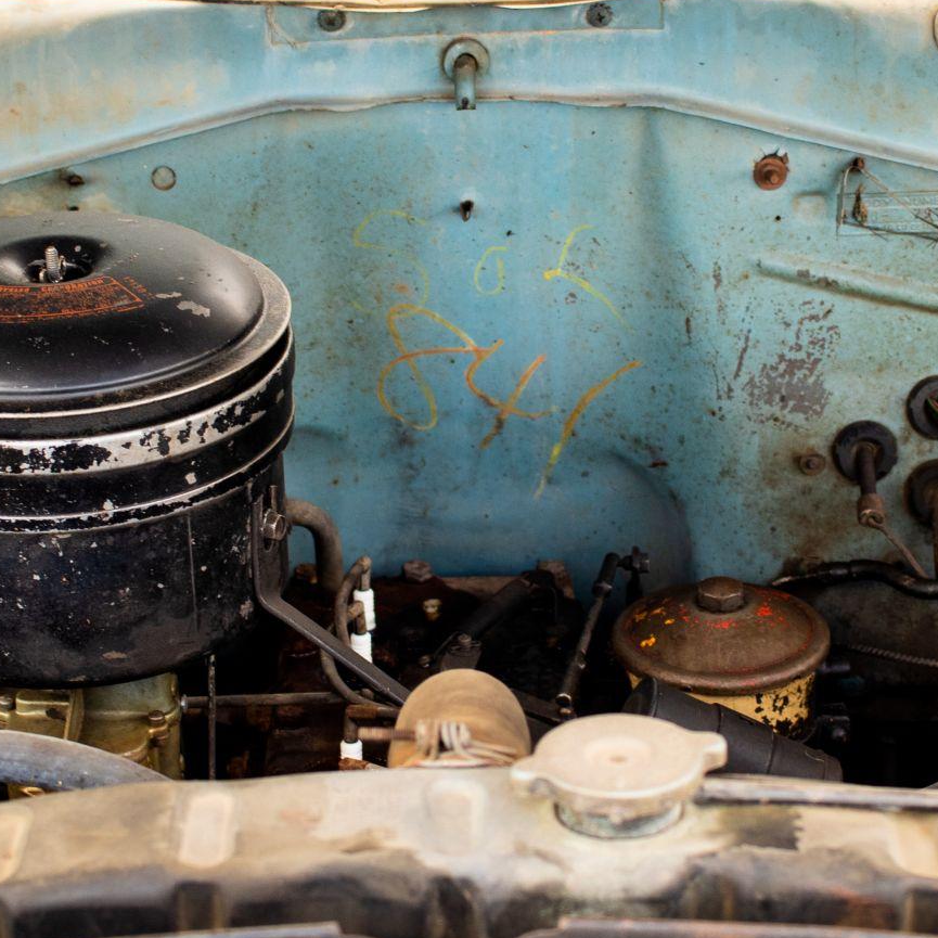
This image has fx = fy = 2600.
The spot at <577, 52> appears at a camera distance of 1.71 m.
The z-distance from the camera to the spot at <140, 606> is 1.38 m.
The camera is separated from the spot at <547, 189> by 1.76 m.
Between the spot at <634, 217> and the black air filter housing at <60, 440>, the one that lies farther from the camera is the spot at <634, 217>.
